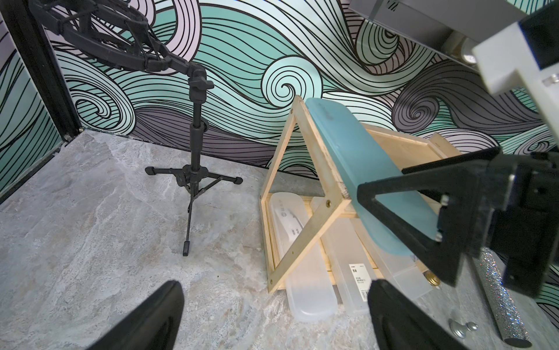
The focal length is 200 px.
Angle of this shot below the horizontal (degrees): 41
